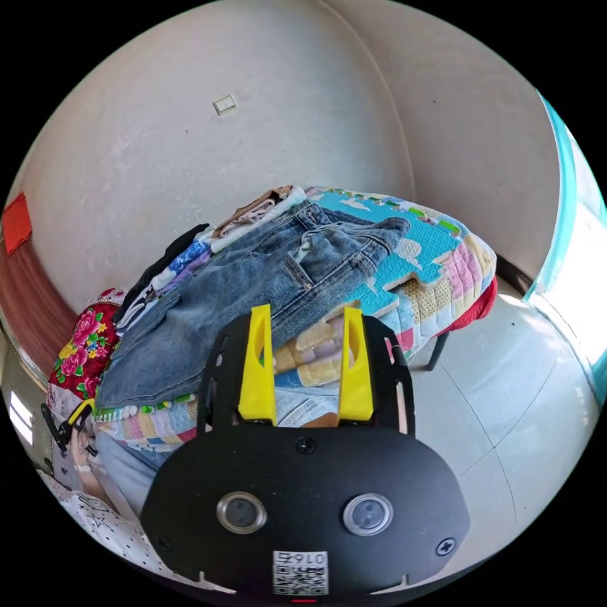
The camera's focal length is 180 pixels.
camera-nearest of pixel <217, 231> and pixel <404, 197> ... Pixel <217, 231>
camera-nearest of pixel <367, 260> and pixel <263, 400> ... Pixel <263, 400>
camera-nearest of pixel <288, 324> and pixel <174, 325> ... Pixel <288, 324>
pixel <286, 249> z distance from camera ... 341 mm
